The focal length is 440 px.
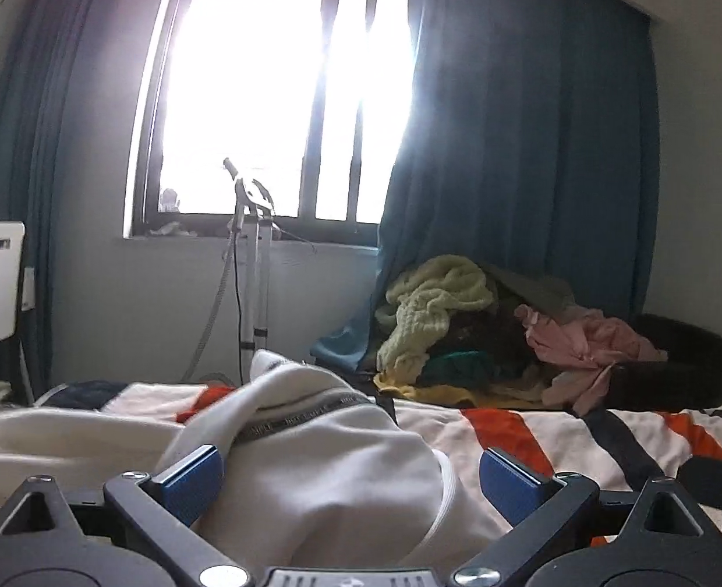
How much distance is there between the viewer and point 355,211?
1.895 meters

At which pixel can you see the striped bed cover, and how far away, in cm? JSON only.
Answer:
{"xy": [580, 442], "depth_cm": 60.9}

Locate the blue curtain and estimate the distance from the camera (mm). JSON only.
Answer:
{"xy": [522, 145], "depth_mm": 1743}

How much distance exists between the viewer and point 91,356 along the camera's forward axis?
5.371 feet

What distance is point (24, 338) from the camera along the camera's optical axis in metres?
1.462

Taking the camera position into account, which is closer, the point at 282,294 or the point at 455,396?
the point at 455,396

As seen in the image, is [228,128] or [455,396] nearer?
[455,396]

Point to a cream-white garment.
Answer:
(325, 466)

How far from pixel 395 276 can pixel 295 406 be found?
4.459 feet

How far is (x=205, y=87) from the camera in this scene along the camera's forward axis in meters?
1.762

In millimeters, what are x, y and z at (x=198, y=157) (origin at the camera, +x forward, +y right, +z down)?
(1803, -727, -631)

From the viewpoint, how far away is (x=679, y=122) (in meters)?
1.630

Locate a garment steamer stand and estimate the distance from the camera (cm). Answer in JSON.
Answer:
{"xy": [255, 268], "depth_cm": 165.1}

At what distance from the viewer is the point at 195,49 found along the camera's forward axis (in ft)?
5.664

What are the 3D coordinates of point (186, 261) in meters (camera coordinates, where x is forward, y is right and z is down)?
(1.696, -0.719, -0.147)

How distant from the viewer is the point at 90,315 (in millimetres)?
1630

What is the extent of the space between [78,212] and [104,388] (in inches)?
56.02

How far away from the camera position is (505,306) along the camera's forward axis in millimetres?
1529

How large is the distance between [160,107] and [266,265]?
940 millimetres

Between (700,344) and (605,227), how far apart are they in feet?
2.359
